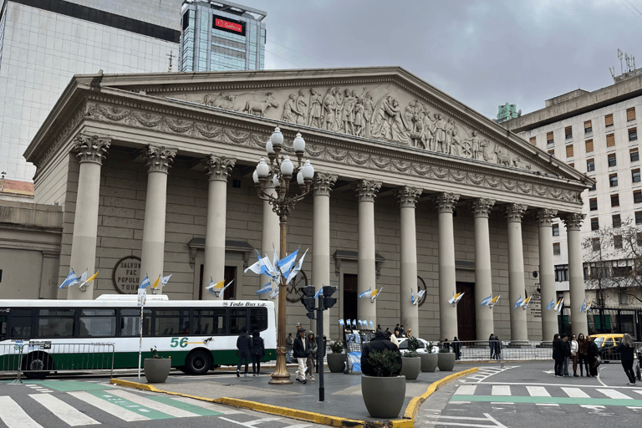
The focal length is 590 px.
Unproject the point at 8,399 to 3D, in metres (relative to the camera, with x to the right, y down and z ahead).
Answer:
(-7.09, 4.20, 13.48)

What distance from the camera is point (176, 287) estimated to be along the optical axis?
32969 mm

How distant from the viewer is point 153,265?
28.2 meters

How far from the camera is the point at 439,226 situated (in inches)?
1535

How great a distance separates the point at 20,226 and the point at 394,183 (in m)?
20.8

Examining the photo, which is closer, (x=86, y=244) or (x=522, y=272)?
(x=86, y=244)

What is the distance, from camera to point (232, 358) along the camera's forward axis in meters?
23.5

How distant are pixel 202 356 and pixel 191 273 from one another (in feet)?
35.7

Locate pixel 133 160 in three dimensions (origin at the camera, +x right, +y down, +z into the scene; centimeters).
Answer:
(-1039, -294, 3288)

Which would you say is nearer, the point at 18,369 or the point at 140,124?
the point at 18,369

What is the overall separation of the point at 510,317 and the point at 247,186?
20445 millimetres

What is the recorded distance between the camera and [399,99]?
38312 mm

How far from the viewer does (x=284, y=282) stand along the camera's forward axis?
18.1m

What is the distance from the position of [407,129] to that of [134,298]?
70.8ft

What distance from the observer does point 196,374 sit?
22719 mm

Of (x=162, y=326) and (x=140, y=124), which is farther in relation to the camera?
(x=140, y=124)

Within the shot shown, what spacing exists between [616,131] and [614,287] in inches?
724

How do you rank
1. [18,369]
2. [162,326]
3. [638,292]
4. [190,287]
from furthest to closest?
[638,292]
[190,287]
[162,326]
[18,369]

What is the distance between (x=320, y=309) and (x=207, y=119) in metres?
19.2

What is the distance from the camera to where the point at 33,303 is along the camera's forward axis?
2122 centimetres

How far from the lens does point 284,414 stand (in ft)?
37.8

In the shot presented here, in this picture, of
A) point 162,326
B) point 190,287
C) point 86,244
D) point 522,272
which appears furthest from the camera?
point 522,272

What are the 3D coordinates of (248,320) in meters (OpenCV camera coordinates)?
(-2.98, 4.39, 24.48)
